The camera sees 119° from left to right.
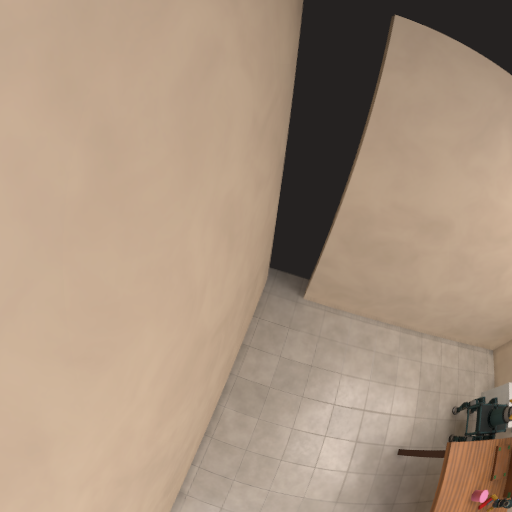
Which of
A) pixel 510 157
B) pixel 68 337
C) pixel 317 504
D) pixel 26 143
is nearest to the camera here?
pixel 26 143

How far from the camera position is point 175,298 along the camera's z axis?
57.2 centimetres

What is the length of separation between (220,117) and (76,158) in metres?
0.379

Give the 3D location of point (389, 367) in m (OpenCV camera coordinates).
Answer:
(1.312, 1.096, 1.997)

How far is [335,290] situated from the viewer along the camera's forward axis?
2159 millimetres

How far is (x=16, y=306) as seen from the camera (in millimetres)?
168

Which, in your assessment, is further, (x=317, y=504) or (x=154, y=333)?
(x=317, y=504)

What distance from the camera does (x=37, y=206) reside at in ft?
0.574

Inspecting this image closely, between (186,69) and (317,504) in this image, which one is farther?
(317,504)

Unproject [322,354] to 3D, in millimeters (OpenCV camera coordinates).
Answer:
(617, 913, 2098)

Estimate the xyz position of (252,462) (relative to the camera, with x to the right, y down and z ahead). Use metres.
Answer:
(-0.028, 1.663, 1.489)

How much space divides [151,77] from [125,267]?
291mm

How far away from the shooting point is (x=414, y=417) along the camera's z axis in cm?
165.7

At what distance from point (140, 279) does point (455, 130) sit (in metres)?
1.432

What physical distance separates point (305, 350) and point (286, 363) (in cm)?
21.9

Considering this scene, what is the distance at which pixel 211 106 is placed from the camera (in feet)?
1.451

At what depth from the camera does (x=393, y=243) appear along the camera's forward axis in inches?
59.90

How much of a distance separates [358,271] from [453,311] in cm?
114.1

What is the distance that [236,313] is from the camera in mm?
1434

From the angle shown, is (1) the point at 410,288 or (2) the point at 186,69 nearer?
(2) the point at 186,69

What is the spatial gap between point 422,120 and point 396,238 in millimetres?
824

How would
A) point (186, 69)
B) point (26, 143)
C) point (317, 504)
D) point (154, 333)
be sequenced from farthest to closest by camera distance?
point (317, 504) > point (154, 333) > point (186, 69) > point (26, 143)

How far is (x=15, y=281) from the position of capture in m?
0.164
